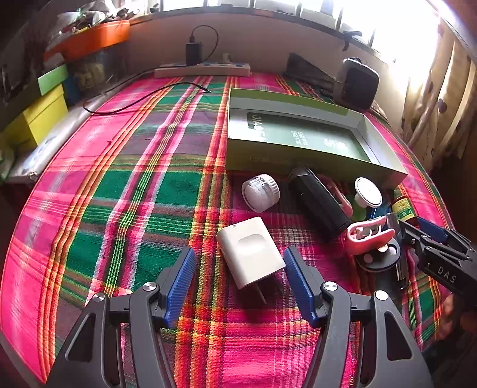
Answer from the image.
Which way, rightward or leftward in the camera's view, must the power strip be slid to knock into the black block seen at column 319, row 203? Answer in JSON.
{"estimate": "rightward"}

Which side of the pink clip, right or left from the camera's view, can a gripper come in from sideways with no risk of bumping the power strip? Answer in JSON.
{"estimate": "right"}

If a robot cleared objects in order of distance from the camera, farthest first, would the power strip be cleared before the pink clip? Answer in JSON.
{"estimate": "yes"}

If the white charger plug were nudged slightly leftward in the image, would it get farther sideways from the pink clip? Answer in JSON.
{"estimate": "yes"}

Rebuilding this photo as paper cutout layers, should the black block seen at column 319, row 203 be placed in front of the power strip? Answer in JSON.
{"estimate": "yes"}

